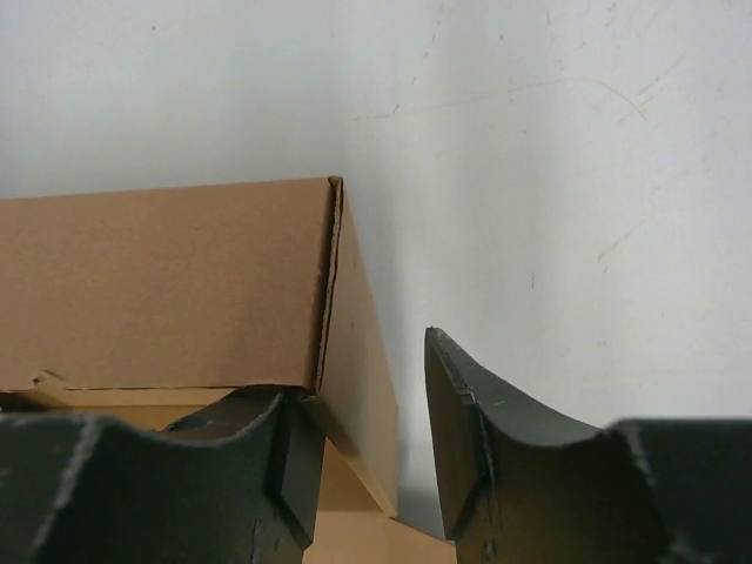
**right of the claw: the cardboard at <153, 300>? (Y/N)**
N

